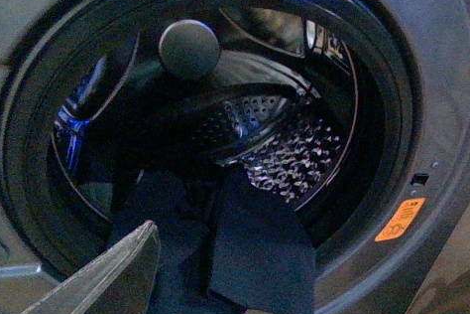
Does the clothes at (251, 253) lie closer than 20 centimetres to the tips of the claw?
No

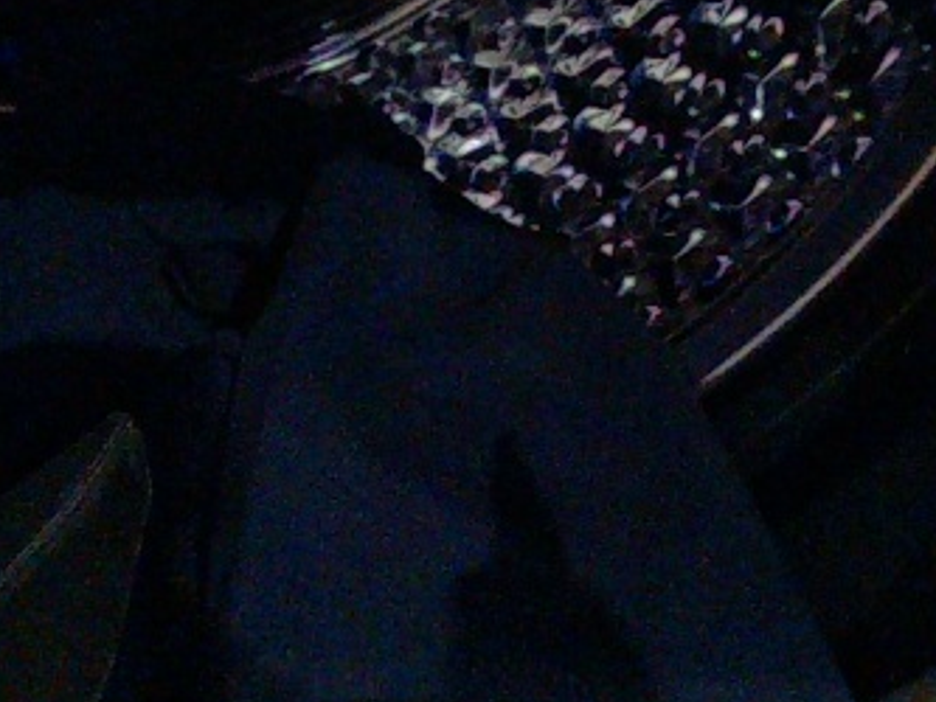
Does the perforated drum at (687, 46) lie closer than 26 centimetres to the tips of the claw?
No

